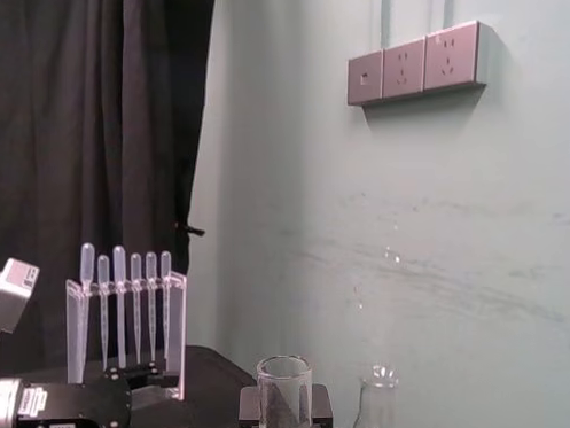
At which pixel can you see a tube, and how far away, in inches?
=> (285, 399), 5.5in
